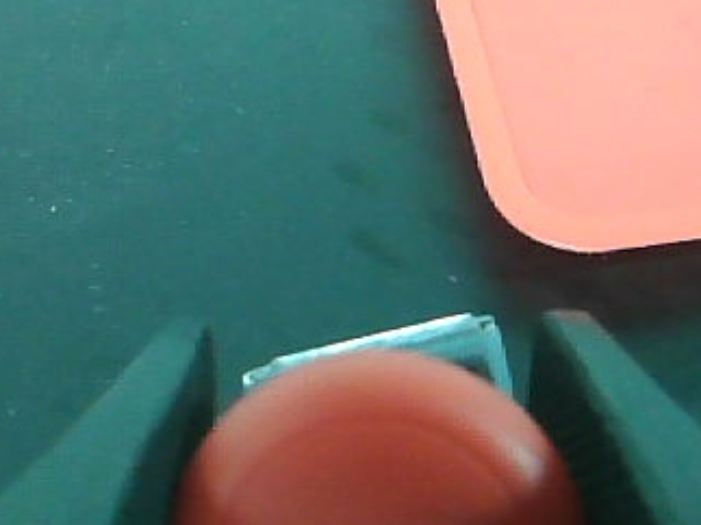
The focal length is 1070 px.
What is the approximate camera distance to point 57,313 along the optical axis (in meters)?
0.415

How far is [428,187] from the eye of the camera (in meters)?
0.437

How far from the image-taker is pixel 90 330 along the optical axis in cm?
41.1

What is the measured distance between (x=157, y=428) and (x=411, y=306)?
318mm

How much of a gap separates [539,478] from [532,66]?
0.387 metres

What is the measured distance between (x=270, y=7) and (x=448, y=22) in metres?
0.098

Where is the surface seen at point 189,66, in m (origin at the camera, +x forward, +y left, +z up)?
(0.479, 0.072, 0.088)

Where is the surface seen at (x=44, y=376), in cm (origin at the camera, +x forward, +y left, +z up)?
(40.2, 11.0, -4.0)

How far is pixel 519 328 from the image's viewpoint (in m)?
0.402

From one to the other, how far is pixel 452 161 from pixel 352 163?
42mm

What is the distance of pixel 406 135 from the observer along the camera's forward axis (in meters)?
0.452

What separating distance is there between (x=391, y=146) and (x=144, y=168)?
10.4 centimetres

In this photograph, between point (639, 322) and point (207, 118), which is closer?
point (639, 322)

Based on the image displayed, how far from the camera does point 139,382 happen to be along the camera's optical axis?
10.3 centimetres

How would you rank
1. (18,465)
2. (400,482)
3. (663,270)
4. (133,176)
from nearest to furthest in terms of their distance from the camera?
(400,482) → (18,465) → (663,270) → (133,176)

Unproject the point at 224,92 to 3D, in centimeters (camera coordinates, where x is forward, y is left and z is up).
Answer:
(47.0, 5.5, 7.5)

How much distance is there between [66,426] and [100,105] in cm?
14.8

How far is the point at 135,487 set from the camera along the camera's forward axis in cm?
8.8

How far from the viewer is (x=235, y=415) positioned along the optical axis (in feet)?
0.348

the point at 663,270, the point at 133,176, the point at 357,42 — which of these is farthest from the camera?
the point at 357,42

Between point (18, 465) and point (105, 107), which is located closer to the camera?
point (18, 465)

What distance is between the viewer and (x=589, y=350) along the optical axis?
4.32 inches

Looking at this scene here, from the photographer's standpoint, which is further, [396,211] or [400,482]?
[396,211]
